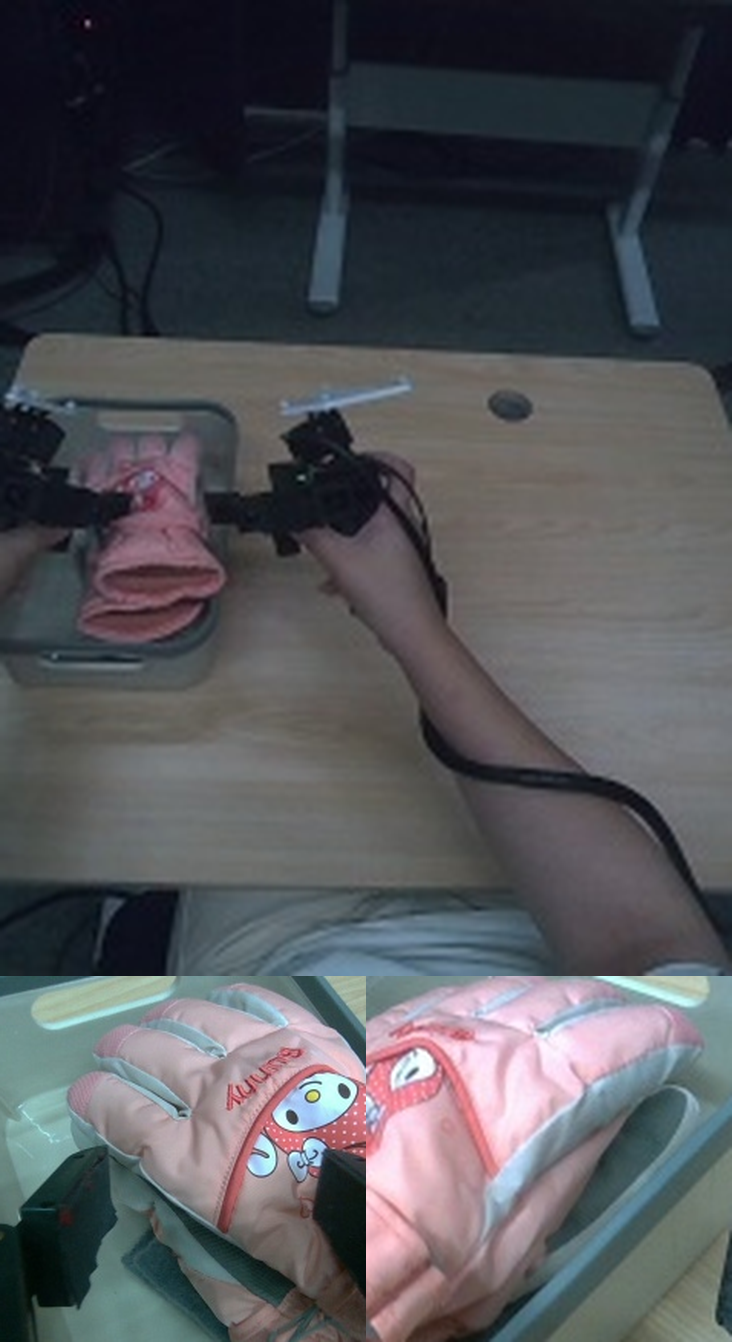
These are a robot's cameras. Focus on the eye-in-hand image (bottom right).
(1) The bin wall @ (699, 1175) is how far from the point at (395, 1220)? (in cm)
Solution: about 8.6 centimetres
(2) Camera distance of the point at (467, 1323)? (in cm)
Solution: about 18.6 centimetres
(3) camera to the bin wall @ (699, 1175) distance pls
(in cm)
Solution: about 17.9 centimetres
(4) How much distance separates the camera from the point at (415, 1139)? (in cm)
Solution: about 17.7 centimetres
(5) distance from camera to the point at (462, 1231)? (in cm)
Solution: about 17.7 centimetres
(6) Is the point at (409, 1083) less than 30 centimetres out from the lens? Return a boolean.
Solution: true
